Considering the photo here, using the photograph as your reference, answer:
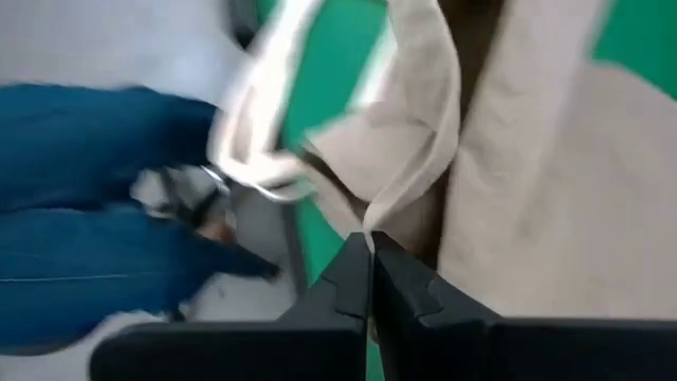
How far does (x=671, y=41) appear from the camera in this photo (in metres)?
0.292

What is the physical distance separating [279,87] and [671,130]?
13.92 inches

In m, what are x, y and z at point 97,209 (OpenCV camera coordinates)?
(-0.396, 0.028, 0.560)

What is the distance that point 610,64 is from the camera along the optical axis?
0.296 m

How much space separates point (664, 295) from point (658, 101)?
0.160m

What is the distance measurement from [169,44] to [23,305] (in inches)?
41.03

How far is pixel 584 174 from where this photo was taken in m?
0.287

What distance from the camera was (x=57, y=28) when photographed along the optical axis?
1362 millimetres

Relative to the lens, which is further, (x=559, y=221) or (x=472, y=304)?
(x=559, y=221)

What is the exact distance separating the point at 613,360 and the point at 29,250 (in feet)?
2.171

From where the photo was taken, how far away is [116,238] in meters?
0.525

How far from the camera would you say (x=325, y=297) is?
63 mm

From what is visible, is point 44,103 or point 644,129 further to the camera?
point 44,103

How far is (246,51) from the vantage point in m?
0.361

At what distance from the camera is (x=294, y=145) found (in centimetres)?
35.5

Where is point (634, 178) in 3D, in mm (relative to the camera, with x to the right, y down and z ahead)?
(252, -12, 287)

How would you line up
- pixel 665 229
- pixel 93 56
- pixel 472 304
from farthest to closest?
1. pixel 93 56
2. pixel 665 229
3. pixel 472 304

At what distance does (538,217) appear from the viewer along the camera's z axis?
0.899 feet

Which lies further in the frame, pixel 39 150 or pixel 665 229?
pixel 39 150

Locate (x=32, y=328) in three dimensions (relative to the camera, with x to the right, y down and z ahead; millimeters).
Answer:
(-471, 210, 523)

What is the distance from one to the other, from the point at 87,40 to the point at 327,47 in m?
1.442

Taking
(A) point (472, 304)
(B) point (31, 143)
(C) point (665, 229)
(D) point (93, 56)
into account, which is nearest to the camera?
(A) point (472, 304)

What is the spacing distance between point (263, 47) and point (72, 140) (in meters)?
0.374
